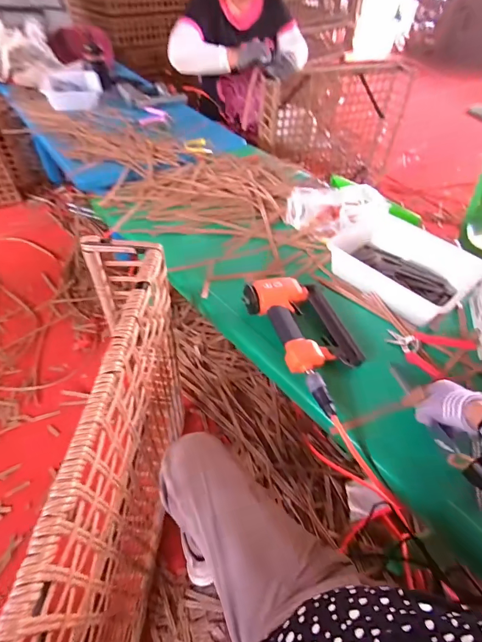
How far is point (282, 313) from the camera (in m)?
0.62
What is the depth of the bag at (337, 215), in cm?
85.6
